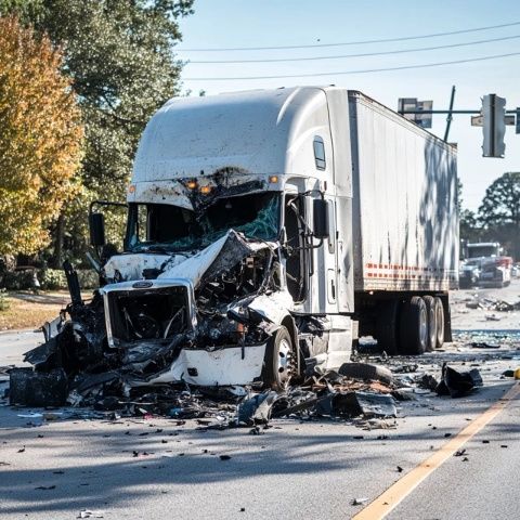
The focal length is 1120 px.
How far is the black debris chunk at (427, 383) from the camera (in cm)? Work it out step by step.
Edges: (420, 378), (437, 385)
True size ≈ 24.0 cm
Size in pixels = √((437 − 420)² + (385 − 378)²) = 18 px
Depth = focal length × true size ÷ size in pixels = 1120 × 24.0 ÷ 18 = 1493.3 cm
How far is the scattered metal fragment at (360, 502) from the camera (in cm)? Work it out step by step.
Edges: (351, 502), (367, 501)
True size ≈ 10.0 cm
Size in pixels = √((367 − 351)² + (502 − 501)²) = 16 px
Depth = focal length × true size ÷ size in pixels = 1120 × 10.0 ÷ 16 = 700.0 cm
